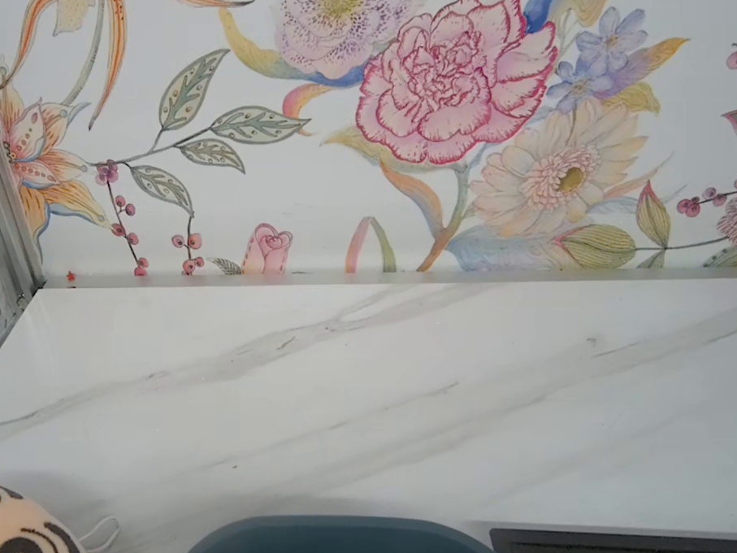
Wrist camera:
Prompt: Need to know if the spot at pixel (227, 164) is further from the camera than the spot at pixel (7, 358). True or false?
Response: True.

Prompt: Tell me how far into the scene the spot at pixel (455, 23) sits, measured from the camera. A rough figure will do.
Response: Roughly 493 millimeters.

Prompt: The spot at pixel (716, 23) and the spot at pixel (227, 164): distance? A rough figure will do.
Response: Roughly 400 millimeters.

Prompt: From where this photo was taken, how far away is the spot at pixel (426, 236)? A rough figure will do.
Response: Roughly 584 millimeters.

